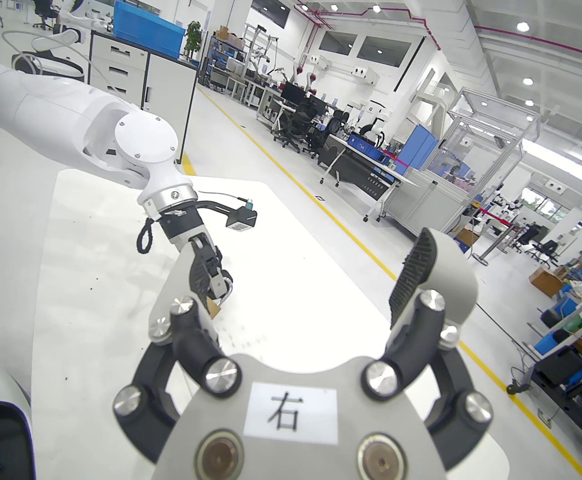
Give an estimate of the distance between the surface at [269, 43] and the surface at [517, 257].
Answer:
26.6 ft
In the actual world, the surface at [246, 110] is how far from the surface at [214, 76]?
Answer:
3.9 ft
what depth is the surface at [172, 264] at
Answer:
1.4 ft
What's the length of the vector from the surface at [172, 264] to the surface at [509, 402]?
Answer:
7.4 ft
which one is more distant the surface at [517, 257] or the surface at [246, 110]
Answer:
The surface at [246, 110]
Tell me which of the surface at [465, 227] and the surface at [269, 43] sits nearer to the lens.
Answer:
The surface at [465, 227]
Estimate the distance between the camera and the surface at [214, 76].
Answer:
18.7 ft
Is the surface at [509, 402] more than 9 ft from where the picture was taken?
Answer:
No
